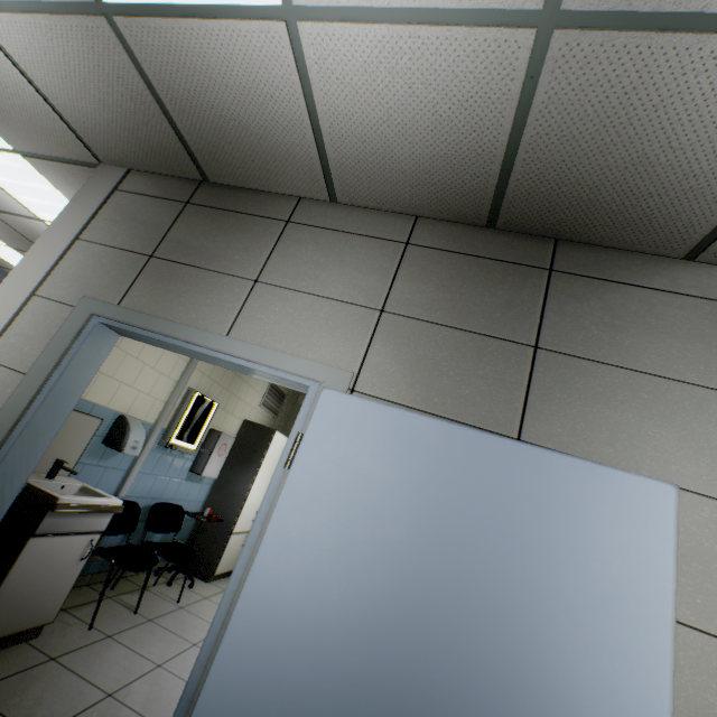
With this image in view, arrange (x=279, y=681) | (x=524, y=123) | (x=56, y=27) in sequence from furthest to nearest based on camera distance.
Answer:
(x=56, y=27), (x=524, y=123), (x=279, y=681)

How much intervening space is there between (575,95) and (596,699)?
2.10 metres

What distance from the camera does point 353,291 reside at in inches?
81.9

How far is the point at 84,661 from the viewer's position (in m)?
2.49

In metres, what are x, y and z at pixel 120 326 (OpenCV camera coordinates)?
(-1.46, -0.20, 2.20)

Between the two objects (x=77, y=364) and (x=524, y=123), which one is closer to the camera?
(x=524, y=123)

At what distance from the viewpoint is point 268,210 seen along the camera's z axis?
244cm

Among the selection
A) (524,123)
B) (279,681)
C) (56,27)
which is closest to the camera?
(279,681)

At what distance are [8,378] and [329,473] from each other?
2.10 m

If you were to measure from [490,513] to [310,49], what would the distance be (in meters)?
2.09

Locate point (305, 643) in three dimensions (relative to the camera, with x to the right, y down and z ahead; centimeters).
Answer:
(-20, 106, 133)

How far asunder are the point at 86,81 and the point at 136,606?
429 cm

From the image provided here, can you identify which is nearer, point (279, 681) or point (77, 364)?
point (279, 681)

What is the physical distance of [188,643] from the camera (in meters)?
3.17

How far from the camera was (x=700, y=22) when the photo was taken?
3.70ft

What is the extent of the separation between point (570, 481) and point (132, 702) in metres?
2.99

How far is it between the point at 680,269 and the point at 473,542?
1.78 meters

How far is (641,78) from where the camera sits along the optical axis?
4.22 feet

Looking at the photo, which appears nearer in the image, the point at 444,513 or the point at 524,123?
the point at 444,513

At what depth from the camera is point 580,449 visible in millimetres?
1588

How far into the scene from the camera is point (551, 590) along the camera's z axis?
124cm

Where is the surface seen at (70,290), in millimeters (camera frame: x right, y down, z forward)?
(-1911, -449, 2375)

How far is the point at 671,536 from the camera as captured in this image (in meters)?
1.24
